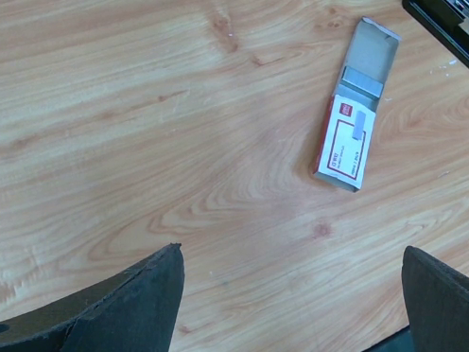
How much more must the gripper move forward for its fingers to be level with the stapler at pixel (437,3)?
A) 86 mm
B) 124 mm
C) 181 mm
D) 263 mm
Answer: D
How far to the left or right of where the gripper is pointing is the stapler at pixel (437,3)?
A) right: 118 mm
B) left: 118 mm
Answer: A
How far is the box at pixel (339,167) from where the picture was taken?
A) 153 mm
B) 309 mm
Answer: B
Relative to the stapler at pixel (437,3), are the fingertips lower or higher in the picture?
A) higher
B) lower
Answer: B
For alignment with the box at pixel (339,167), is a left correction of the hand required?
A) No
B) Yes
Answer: A
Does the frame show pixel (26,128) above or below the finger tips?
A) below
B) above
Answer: B
